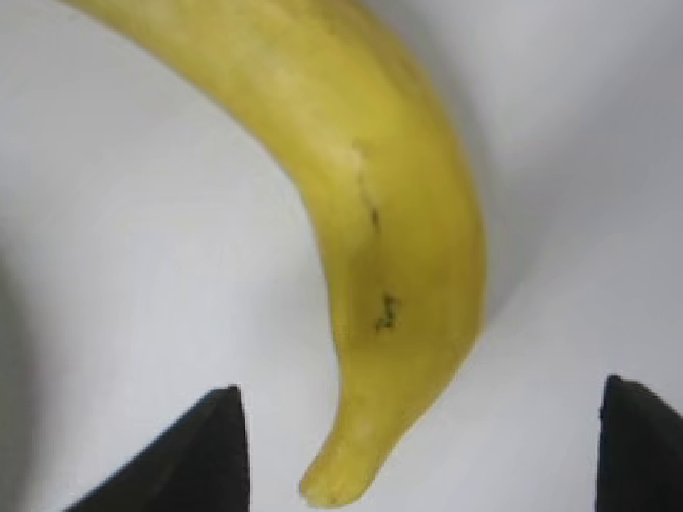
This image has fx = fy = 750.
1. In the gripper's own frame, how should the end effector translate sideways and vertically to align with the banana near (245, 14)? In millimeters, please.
left by 31, up by 60
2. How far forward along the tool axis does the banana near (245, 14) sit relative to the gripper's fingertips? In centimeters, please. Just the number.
4.6
